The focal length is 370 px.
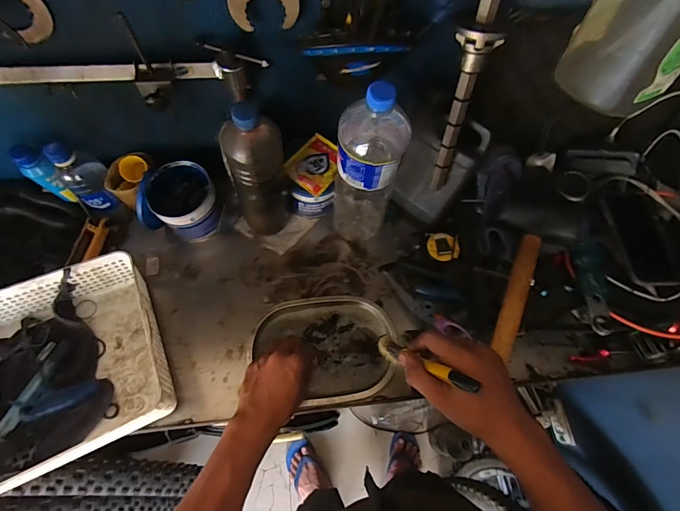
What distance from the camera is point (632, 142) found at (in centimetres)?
60.0

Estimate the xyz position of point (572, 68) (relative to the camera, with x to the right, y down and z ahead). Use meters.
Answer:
(0.147, -0.118, 0.234)

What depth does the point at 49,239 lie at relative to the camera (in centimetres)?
61.5

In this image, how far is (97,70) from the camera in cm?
44.7

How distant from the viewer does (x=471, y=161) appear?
0.547 meters

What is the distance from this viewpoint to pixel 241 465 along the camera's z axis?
40.4 cm

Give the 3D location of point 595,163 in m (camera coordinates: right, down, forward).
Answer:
(0.416, -0.150, 0.605)

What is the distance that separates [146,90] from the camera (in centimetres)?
44.8

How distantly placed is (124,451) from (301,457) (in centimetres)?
65.2

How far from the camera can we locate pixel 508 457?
1.178ft

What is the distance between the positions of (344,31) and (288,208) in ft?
0.947

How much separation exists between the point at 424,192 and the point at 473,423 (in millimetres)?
368

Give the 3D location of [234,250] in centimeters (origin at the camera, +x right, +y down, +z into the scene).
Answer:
(-18.4, -0.8, 65.0)

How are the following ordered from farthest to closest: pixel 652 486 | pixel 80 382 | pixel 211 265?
pixel 652 486, pixel 211 265, pixel 80 382

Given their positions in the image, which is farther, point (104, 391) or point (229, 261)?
point (229, 261)

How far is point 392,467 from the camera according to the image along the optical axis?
1213mm

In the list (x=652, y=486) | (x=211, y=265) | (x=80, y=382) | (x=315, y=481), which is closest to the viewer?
(x=80, y=382)

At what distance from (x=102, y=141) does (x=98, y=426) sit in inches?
16.06

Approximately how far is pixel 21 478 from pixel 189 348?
234mm

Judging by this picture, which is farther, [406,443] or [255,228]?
[406,443]

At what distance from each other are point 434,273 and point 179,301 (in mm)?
428

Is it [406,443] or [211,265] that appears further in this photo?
[406,443]

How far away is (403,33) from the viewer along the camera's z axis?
0.431 meters
